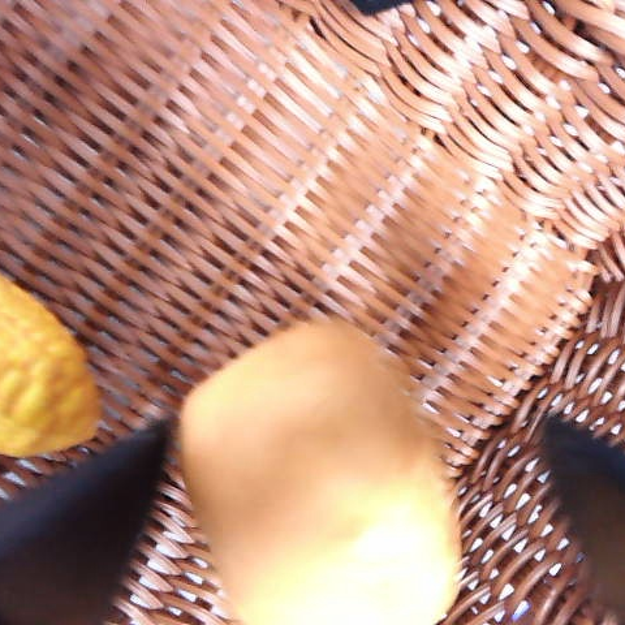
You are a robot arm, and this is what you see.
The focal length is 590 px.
Compared with the yellow corn located at x=3, y=353, the jaws are further to the right in the image.
For the yellow corn located at x=3, y=353 to get to the tan potato located at x=323, y=483, it must be dragged across the image to the right.
In image terms, the vertical direction the tan potato located at x=323, y=483 must move to reach the yellow corn located at x=3, y=353 is up.
